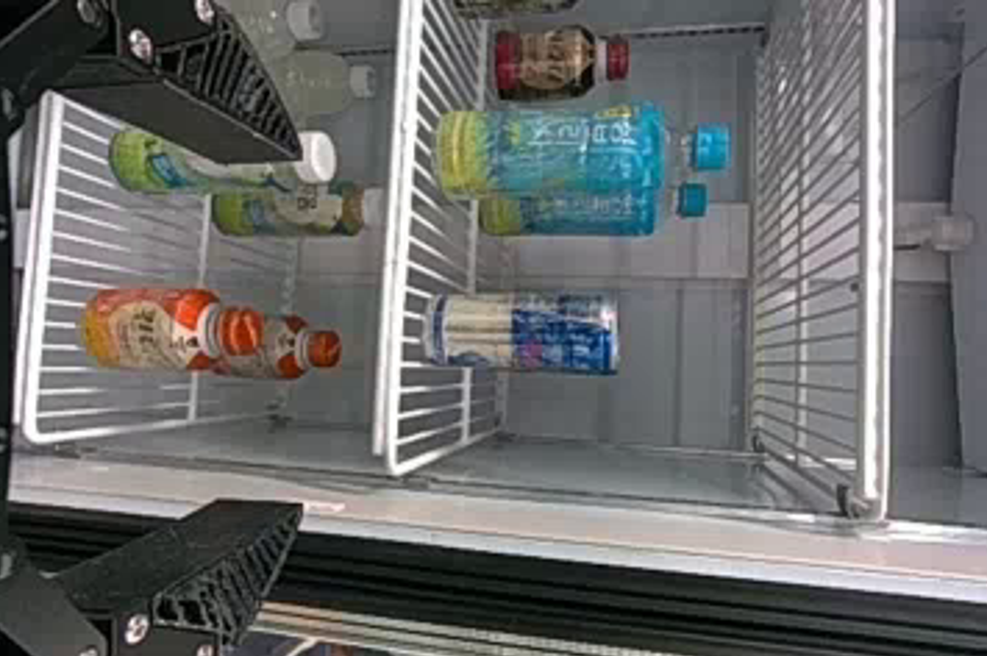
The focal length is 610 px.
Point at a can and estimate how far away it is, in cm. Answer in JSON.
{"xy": [515, 332], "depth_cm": 41.1}
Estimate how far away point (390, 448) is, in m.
0.373
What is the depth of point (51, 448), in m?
0.457
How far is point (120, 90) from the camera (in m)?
0.123
